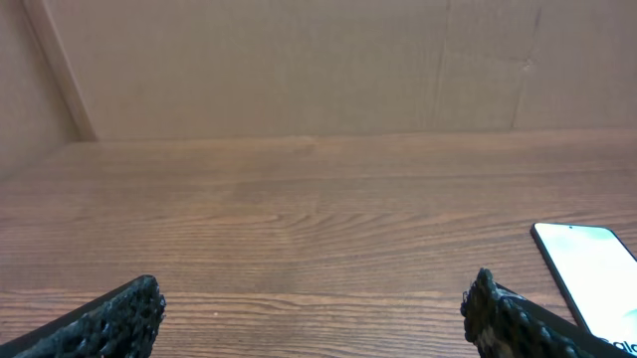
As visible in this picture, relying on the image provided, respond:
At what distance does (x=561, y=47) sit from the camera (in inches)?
20.83

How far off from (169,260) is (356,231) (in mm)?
209

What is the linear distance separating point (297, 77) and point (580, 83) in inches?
19.41

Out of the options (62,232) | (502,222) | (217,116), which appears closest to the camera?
(502,222)

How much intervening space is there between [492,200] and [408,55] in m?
0.284

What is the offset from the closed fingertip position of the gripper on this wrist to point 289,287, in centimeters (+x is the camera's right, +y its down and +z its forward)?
(-2.8, 7.0, 21.3)

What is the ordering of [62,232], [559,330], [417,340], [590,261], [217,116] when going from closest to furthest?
[559,330] → [417,340] → [590,261] → [62,232] → [217,116]

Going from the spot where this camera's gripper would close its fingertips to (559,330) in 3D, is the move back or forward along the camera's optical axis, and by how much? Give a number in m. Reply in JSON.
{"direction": "back", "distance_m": 0.031}

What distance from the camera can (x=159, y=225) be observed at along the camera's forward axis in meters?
0.406

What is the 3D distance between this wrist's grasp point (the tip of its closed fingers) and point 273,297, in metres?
0.223

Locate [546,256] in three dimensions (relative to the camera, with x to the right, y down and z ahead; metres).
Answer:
(0.225, 0.076, 0.317)

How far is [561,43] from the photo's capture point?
0.526 meters

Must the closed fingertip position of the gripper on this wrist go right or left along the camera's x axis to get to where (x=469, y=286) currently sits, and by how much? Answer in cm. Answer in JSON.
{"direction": "right", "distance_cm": 14.0}

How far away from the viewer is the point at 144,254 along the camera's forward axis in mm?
360

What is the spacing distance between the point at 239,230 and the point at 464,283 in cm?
24.9

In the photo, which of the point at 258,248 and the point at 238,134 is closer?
the point at 258,248

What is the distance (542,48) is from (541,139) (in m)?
0.152

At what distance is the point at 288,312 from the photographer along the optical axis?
0.285 meters

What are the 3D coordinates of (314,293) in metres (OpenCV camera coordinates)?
(-0.005, 0.107, 0.301)

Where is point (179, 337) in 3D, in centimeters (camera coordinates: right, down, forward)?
(-11.7, 13.3, 27.0)

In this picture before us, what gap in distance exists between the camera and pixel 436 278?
1.010ft

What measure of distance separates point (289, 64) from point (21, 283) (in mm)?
467

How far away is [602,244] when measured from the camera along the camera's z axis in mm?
322

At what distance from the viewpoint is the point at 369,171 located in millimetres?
490

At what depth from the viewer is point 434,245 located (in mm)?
347

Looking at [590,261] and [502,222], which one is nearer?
[590,261]

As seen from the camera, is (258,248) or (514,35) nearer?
(258,248)
